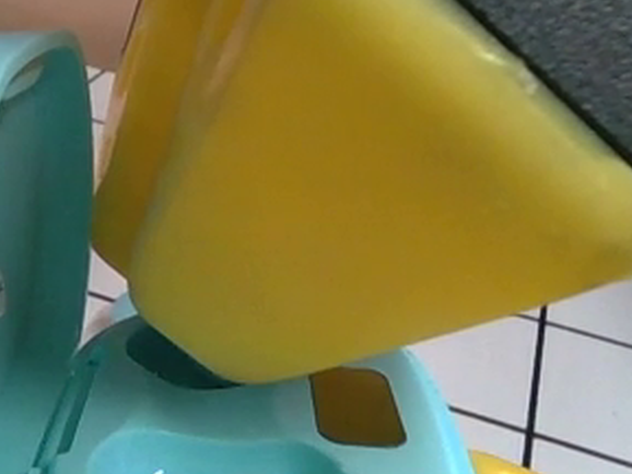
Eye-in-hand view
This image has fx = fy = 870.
the spot at pixel column 429, row 405 z-depth:
9.3 centimeters
range to the spot at pixel column 366, row 271:
6.7 centimeters
depth of the spot at pixel column 495, row 381:
49.1 centimeters
the spot at pixel column 460, row 381/the spot at pixel column 197, row 103 farther from lens:
the spot at pixel column 460, row 381
Distance (the spot at pixel column 495, row 381, the spot at pixel column 366, row 271):
44.1 centimeters
